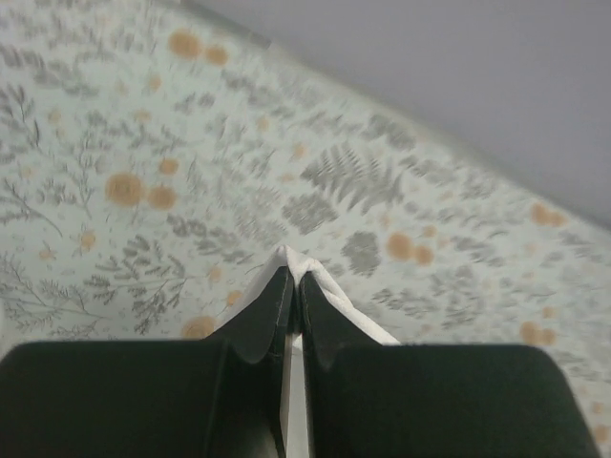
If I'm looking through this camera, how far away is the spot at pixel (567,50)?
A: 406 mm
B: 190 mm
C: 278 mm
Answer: A
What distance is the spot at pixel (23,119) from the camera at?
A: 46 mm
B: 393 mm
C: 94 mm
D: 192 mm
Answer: B
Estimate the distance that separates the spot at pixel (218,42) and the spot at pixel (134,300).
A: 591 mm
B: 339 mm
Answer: B
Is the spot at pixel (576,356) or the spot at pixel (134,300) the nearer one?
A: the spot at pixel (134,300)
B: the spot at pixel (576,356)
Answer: A
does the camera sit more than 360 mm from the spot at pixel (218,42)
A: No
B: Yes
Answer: B
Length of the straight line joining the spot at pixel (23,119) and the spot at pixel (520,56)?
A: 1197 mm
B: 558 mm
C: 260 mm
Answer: B
